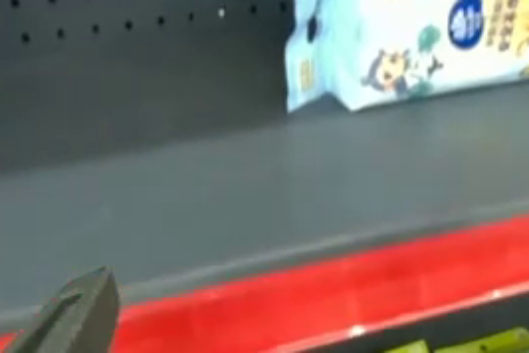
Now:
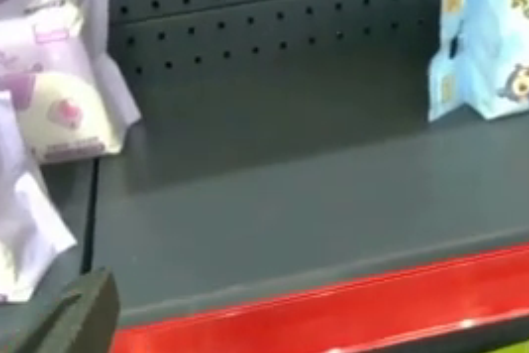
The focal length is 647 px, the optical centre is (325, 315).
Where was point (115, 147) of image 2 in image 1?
out of view
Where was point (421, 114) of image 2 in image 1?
[278, 103]
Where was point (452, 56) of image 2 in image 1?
[311, 39]
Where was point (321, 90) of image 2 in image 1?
[170, 75]
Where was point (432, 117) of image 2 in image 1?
[292, 107]
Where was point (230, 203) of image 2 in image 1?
[51, 202]
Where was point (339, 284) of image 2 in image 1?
[177, 298]
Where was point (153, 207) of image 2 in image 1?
out of view
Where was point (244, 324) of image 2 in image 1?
hidden
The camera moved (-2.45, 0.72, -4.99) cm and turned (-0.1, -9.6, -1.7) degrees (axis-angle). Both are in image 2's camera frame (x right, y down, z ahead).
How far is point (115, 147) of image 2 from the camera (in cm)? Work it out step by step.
In image 1: out of view, so can't triangulate
Estimated depth ~ 47.5 cm
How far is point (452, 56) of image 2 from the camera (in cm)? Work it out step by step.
In image 1: (311, 39)
Lens distortion: small
With the camera's turn undone = (311, 39) rotated by (0.1, 9.6, 1.7) degrees = (428, 36)
Parallax in x = 428 - 452 = -24 px
Pixels from centre = 428 - 325 = 103 px
Depth = (focal length * move right - pixels from centre * move ahead) / parallax = (647 * (-2.45) - 103 * (-4.99)) / (-24) = (-1585.15 - (-513.97)) / (-24) = -1071.18 / (-24) = 44.6 cm
